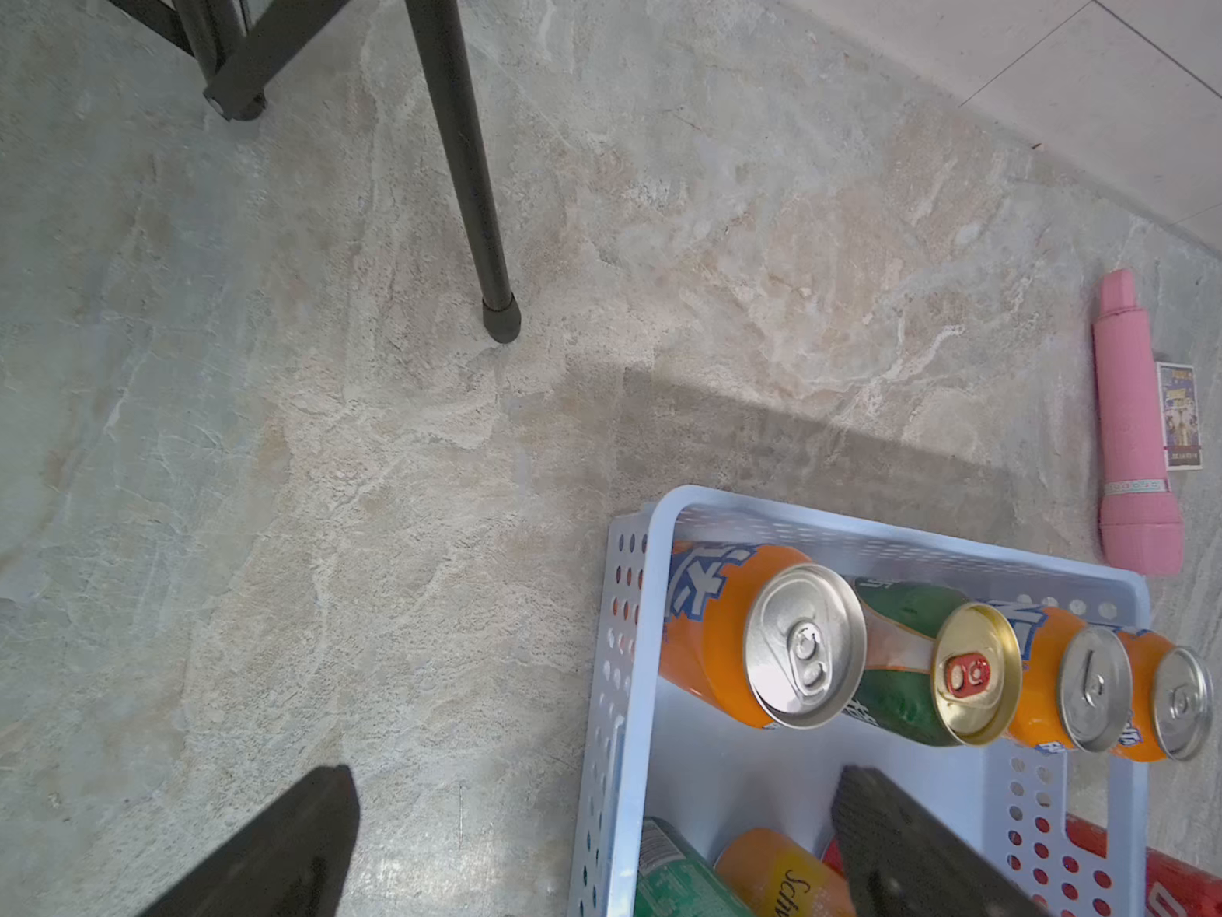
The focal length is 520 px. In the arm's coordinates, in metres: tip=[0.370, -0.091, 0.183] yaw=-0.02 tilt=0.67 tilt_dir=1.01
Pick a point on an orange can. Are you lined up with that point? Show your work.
Orange can: pixel (766, 630)
Spot straight below the gripper: (467, 634)
Offset right in the image ≈ 0.086 m
Offset up in the image ≈ 0.012 m
Image right, in the arm's axes = (cos(yaw), sin(yaw)) = (cos(-0.02), sin(-0.02)) = (1.000, -0.020)
Image up, in the arm's axes = (-sin(yaw), cos(yaw)) = (0.020, 1.000)
Move = offset right × image right + offset up × image up = 0.086 × (1.000, -0.020) + 0.012 × (0.020, 1.000) = (0.086, 0.010) m
Goal = tip + move = (0.370, -0.091) + (0.086, 0.010) = (0.456, -0.081) m
Length of the move = √(0.086² + 0.010²) = 0.087 m
Lined up (within 0.02 m)? 0.087 ≥ 0.02, so no
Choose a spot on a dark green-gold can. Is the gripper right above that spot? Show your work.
Dark green-gold can: pixel (942, 675)
Spot straight below the gripper: (467, 634)
Offset right in the image ≈ 0.169 m
Offset up in the image ≈ -0.010 m
Image right, in the arm's axes = (cos(yaw), sin(yaw)) = (cos(-0.02), sin(-0.02)) = (1.000, -0.020)
Image up, in the arm's axes = (-sin(yaw), cos(yaw)) = (0.020, 1.000)
Move = offset right × image right + offset up × image up = 0.169 × (1.000, -0.020) + (-0.010) × (0.020, 1.000) = (0.169, -0.013) m
Goal = tip + move = (0.370, -0.091) + (0.169, -0.013) = (0.539, -0.104) m
Length of the move = √(0.169² + (-0.013)²) = 0.169 m
Lined up (within 0.02 m)? 0.169 ≥ 0.02, so no
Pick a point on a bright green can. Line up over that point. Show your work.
Bright green can: pixel (683, 899)
Spot straight below the gripper: (467, 634)
Offset right in the image ≈ 0.078 m
Offset up in the image ≈ -0.094 m
Image right, in the arm's axes = (cos(yaw), sin(yaw)) = (cos(-0.02), sin(-0.02)) = (1.000, -0.020)
Image up, in the arm's axes = (-sin(yaw), cos(yaw)) = (0.020, 1.000)
Move = offset right × image right + offset up × image up = 0.078 × (1.000, -0.020) + (-0.094) × (0.020, 1.000) = (0.076, -0.096) m
Goal = tip + move = (0.370, -0.091) + (0.076, -0.096) = (0.446, -0.187) m
Length of the move = √(0.076² + (-0.096)²) = 0.122 m
Lined up before moving (within 0.02 m)? 0.122 ≥ 0.02, so no
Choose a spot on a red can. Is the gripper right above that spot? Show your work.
Red can: pixel (1196, 902)
Spot straight below the gripper: (467, 634)
Offset right in the image ≈ 0.397 m
Offset up in the image ≈ -0.153 m
Image right, in the arm's axes = (cos(yaw), sin(yaw)) = (cos(-0.02), sin(-0.02)) = (1.000, -0.020)
Image up, in the arm's axes = (-sin(yaw), cos(yaw)) = (0.020, 1.000)
Move = offset right × image right + offset up × image up = 0.397 × (1.000, -0.020) + (-0.153) × (0.020, 1.000) = (0.394, -0.161) m
Goal = tip + move = (0.370, -0.091) + (0.394, -0.161) = (0.764, -0.252) m
Length of the move = √(0.394² + (-0.161)²) = 0.426 m
Lined up (within 0.02 m)? 0.426 ≥ 0.02, so no
